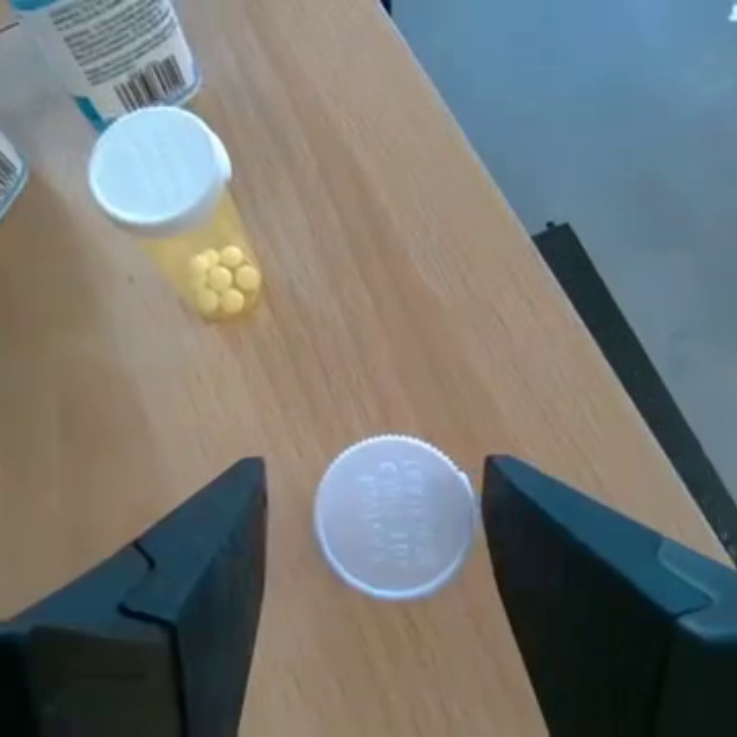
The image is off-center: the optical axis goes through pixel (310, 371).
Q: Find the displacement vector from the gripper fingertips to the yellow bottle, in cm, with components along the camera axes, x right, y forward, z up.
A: (-4.1, 1.8, 5.8)
